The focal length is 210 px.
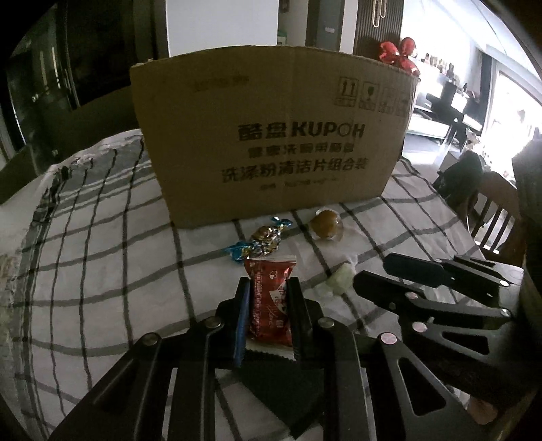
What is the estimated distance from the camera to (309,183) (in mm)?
179

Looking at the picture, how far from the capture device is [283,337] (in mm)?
99

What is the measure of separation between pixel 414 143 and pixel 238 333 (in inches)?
119.81

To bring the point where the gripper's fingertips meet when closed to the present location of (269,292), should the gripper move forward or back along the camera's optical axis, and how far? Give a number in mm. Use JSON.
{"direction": "back", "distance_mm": 21}

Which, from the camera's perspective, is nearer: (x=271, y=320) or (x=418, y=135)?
(x=271, y=320)

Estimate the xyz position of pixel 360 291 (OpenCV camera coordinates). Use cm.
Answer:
(6.1, 4.0, 12.5)

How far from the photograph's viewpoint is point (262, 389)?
105mm

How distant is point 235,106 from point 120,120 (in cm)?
48.5

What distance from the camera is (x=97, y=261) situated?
163 mm

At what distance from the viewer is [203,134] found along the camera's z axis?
122 mm

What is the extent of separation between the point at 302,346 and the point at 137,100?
0.156 meters

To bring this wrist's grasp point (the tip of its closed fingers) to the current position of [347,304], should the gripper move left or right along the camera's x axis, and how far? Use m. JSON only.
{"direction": "right", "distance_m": 0.063}

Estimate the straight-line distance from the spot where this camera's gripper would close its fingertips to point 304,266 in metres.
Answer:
0.051

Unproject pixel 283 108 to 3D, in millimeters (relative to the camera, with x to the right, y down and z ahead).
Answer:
(9, -81, 121)

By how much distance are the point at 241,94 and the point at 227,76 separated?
15mm

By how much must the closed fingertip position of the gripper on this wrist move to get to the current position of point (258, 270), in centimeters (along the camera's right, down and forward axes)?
(-0.6, -1.2, -1.2)

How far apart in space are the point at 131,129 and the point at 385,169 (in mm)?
540

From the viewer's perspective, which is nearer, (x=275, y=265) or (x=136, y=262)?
(x=275, y=265)

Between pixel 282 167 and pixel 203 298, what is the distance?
0.119 meters

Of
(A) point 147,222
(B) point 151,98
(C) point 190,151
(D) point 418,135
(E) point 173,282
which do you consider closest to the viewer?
(B) point 151,98

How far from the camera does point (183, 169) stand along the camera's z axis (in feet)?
0.454

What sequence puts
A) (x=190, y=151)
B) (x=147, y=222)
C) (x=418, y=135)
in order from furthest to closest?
(x=418, y=135), (x=147, y=222), (x=190, y=151)

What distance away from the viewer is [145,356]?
0.056 m

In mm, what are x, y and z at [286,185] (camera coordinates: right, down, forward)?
(15, -39, 175)

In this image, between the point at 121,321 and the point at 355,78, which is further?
the point at 121,321

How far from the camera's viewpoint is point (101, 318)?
12.8 centimetres

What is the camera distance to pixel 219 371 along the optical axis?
0.116 metres
